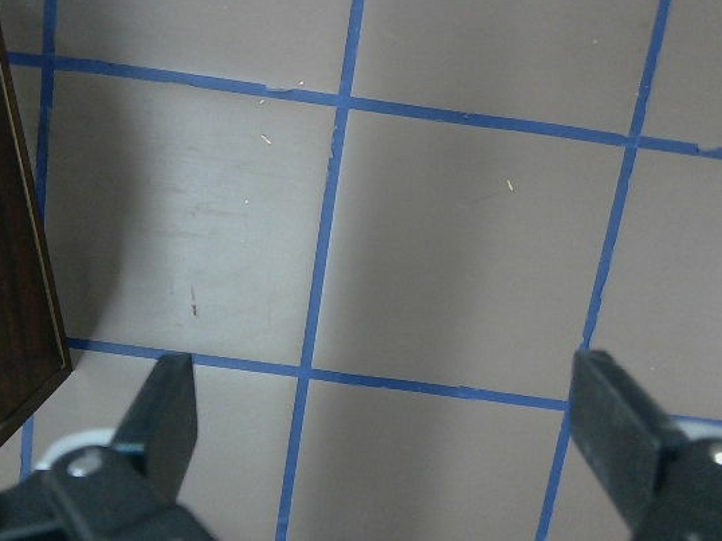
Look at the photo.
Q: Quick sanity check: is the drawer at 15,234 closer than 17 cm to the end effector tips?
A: no
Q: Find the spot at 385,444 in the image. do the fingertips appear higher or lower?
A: higher
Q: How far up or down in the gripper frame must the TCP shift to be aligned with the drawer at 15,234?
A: 4.0 cm down
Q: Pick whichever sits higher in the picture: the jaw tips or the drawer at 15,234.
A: the drawer at 15,234
